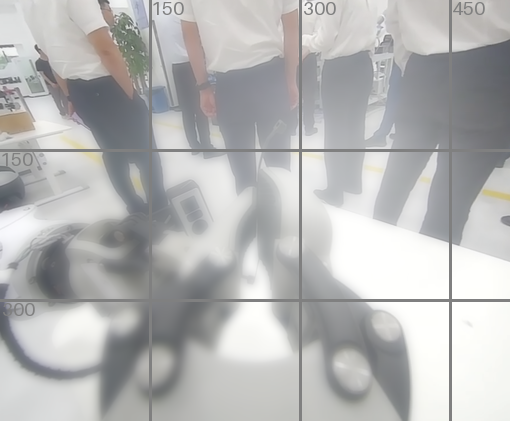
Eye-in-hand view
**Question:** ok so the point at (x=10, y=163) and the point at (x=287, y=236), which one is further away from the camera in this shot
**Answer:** The point at (x=10, y=163) is the farther one.

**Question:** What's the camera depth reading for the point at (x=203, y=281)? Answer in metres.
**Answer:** Estimated at 0.079m.

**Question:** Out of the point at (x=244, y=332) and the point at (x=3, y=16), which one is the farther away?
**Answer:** The point at (x=3, y=16) is more distant.

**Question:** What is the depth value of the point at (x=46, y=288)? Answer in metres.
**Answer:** That's 0.211m.

